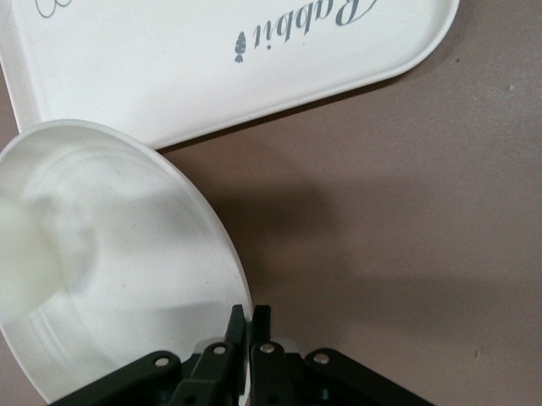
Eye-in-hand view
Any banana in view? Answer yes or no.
No.
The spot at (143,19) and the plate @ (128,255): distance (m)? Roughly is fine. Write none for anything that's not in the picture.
0.15 m.
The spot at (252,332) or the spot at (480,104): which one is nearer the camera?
The spot at (252,332).
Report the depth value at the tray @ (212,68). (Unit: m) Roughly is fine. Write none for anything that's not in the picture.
0.19 m.
